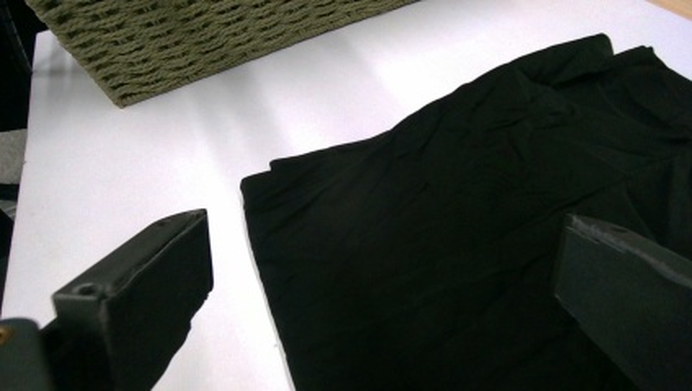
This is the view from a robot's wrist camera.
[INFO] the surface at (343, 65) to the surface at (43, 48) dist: 31.4 cm
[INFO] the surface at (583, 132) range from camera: 19.9 cm
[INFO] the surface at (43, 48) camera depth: 35.6 cm
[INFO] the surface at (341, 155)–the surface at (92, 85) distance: 25.1 cm
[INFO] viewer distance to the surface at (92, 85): 31.1 cm
